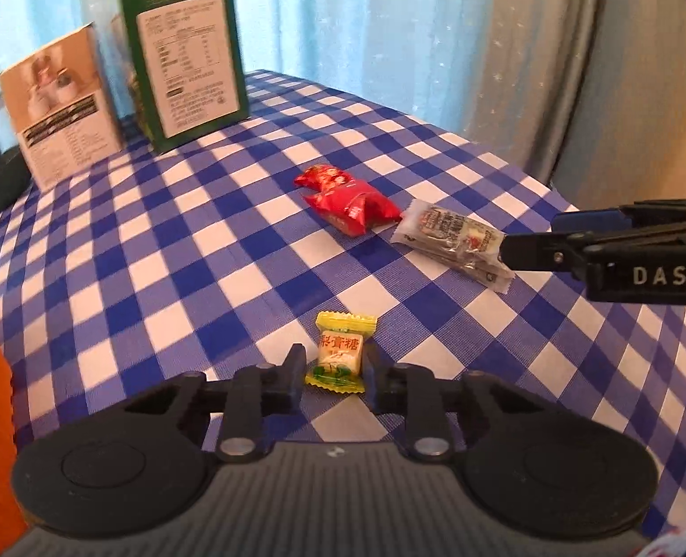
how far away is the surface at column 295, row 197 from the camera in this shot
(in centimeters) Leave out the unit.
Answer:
26.0
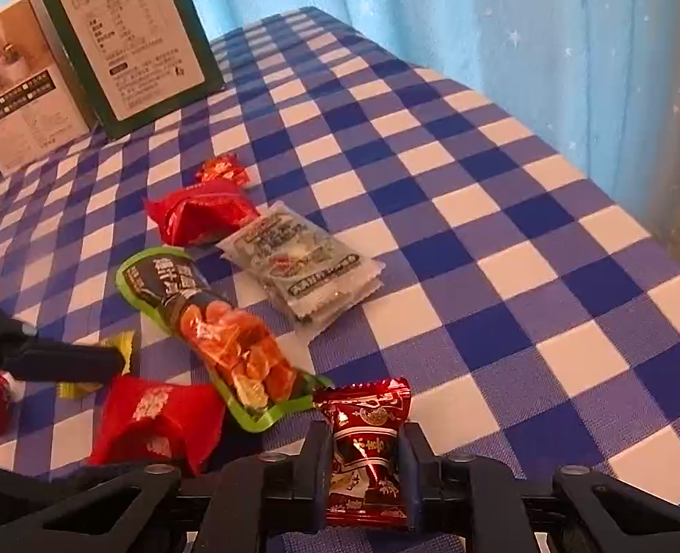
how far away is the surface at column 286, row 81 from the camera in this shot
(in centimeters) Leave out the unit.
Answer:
44.1
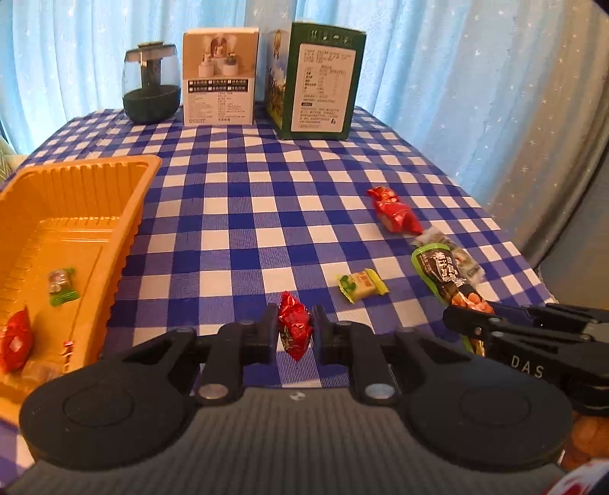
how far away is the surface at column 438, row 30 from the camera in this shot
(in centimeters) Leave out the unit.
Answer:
54.7
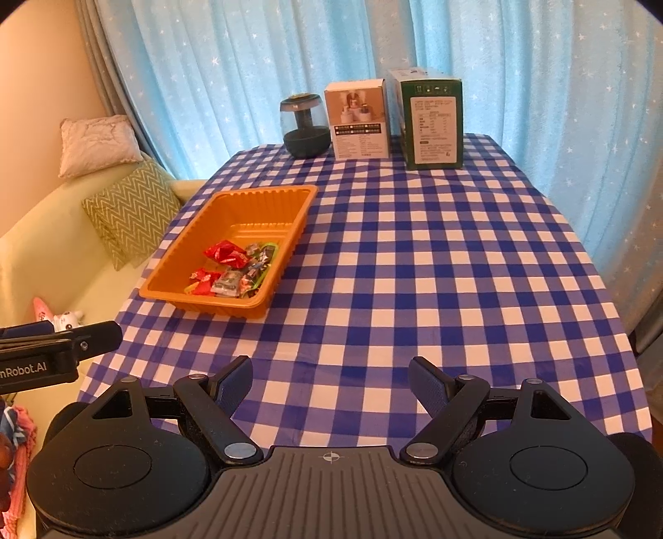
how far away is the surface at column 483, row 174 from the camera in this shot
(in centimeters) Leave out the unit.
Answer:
58.3
